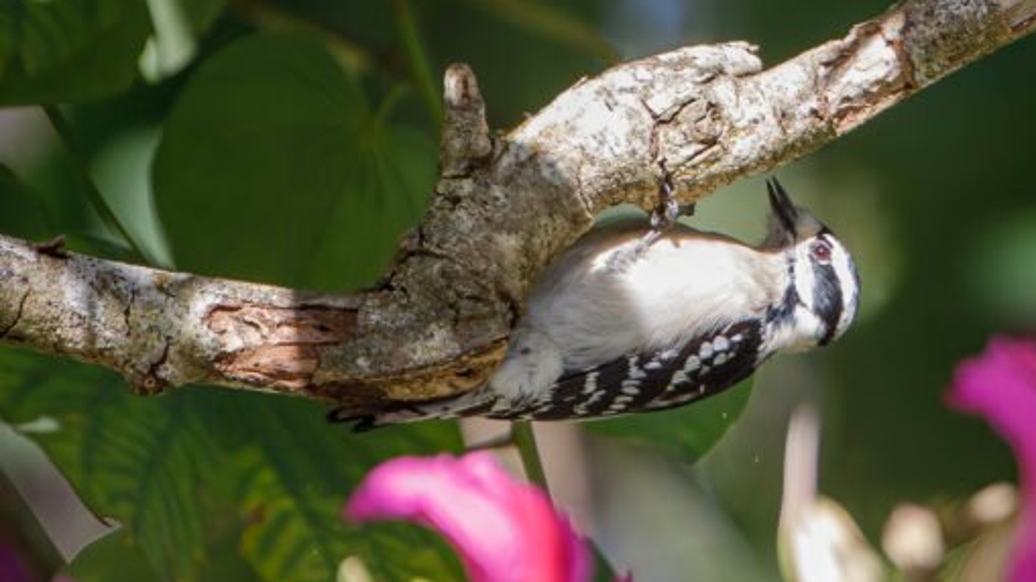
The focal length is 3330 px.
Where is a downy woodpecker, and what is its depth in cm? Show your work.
Position in the image: (658, 320)
Edge pixels: (340, 422), (849, 255)
Span in pixels = √((849 − 340)² + (422 − 255)²) = 536 px
Actual span ≈ 17.3 cm
Depth = focal length × actual span ÷ span in pixels = 3330 × 17.3 ÷ 536 = 107.5 cm
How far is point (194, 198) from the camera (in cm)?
97.5
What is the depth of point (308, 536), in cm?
91.0
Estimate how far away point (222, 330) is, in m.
0.796
